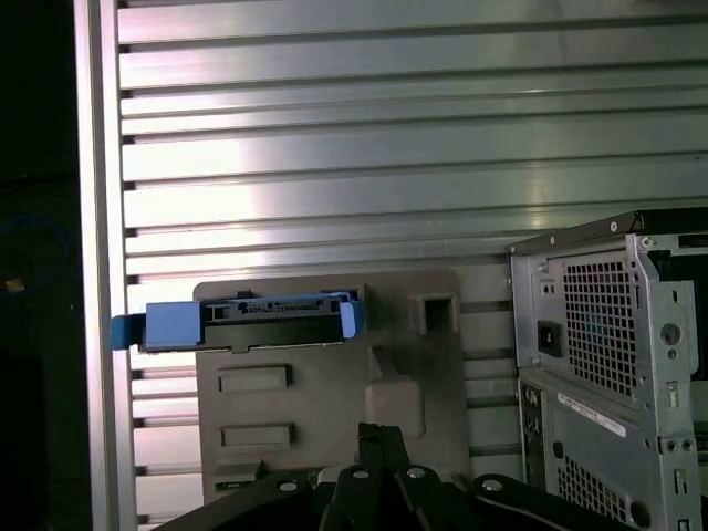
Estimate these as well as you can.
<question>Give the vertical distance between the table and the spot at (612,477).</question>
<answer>about 14cm</answer>
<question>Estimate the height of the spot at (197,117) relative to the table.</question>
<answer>about 0cm</answer>
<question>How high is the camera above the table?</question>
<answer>about 37cm</answer>
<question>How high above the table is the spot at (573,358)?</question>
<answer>about 7cm</answer>
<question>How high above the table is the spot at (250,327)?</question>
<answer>about 16cm</answer>
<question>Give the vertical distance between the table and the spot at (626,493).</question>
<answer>about 15cm</answer>
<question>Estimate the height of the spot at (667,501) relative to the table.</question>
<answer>about 17cm</answer>
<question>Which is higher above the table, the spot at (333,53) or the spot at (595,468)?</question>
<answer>the spot at (595,468)</answer>
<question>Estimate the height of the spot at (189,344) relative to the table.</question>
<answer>about 16cm</answer>
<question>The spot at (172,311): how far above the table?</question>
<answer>about 16cm</answer>
